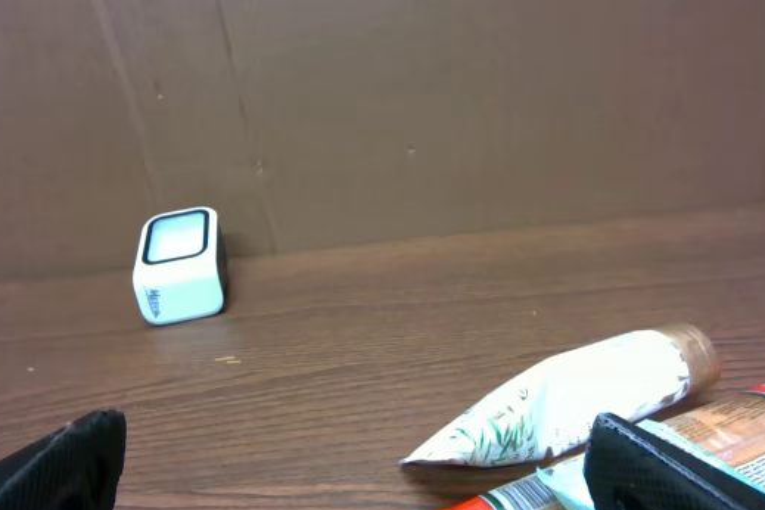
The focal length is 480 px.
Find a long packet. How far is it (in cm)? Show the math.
Position in the image: (624, 376)
Opposite edges: (539, 363), (575, 446)
Size in the image = sqrt((575 - 539)**2 + (446 - 363)**2) = 90 px
Actual size ~ 5.7 cm
Distance from the camera = focal length * actual size / size in the image = 480 * 5.7 / 90 = 30.4 cm
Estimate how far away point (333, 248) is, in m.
0.637
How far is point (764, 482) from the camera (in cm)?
23.3
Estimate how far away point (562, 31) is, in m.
0.512
